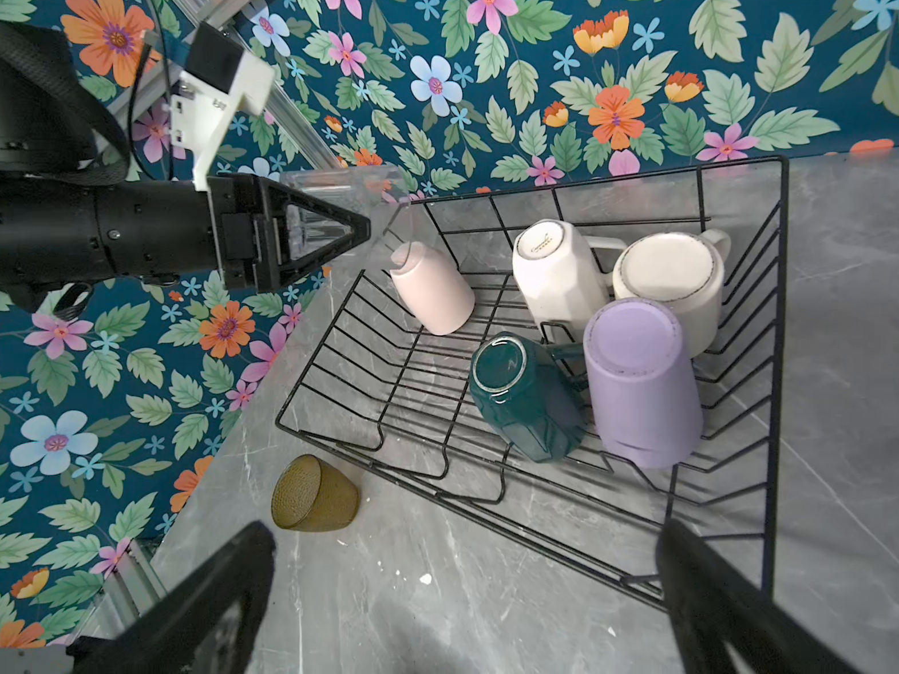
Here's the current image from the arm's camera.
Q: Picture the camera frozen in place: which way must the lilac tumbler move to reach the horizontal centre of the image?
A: left
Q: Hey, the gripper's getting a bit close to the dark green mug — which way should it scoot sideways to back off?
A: left
